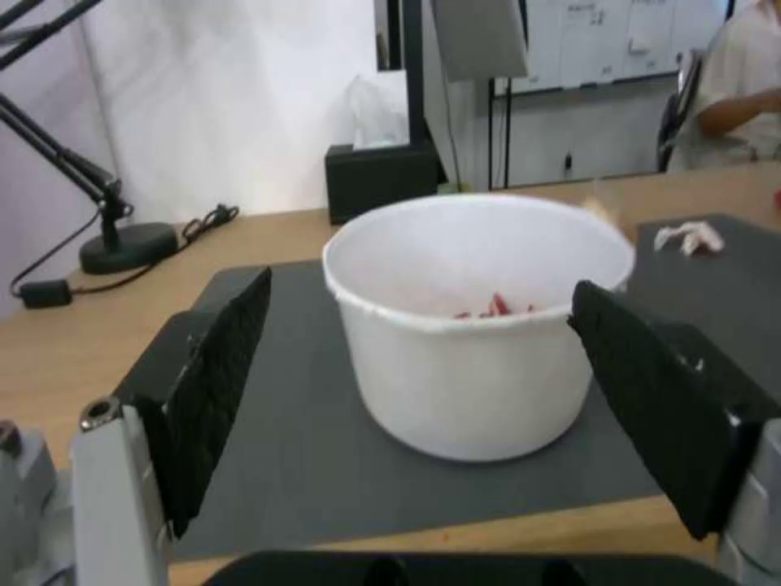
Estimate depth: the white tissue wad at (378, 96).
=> 70.2 cm
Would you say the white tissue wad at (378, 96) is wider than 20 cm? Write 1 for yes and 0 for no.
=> 0
